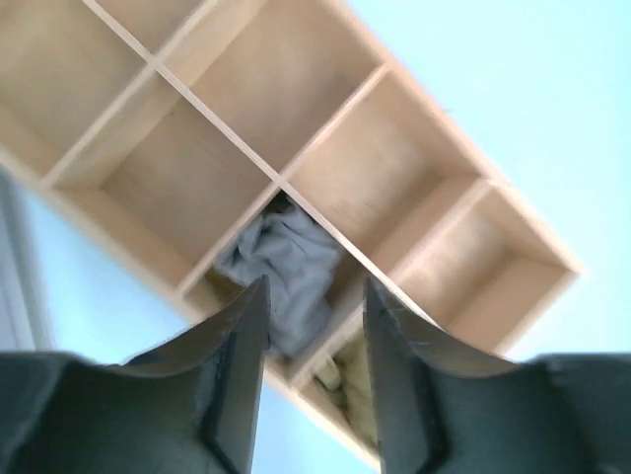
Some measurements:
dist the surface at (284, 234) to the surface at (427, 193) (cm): 9.5
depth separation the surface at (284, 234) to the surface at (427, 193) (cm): 3.7
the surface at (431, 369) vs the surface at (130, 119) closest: surface at (431, 369)
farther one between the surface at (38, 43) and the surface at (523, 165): surface at (523, 165)
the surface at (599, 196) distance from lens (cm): 25.4
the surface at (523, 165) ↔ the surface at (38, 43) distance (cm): 28.6
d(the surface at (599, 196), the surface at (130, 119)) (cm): 29.0
